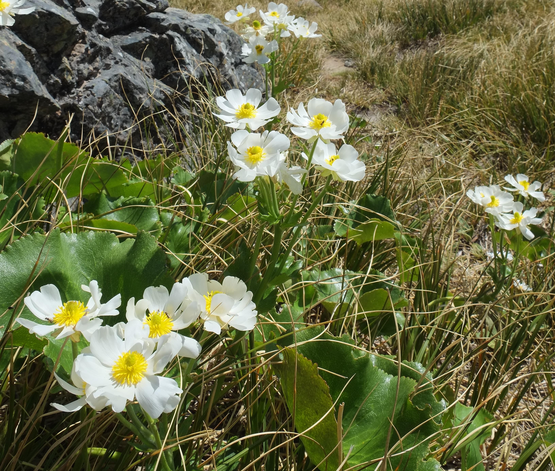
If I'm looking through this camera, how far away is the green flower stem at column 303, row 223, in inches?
It's about 18.4 in away.
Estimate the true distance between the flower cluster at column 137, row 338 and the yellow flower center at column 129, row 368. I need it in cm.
About 2.0 cm apart.
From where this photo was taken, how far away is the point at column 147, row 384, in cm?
Maybe 33.7 cm.
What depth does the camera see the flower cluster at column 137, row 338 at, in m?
0.349 m or so.
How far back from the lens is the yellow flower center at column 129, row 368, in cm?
Roughly 33.4 cm from the viewpoint.
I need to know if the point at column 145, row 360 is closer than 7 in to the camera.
No.
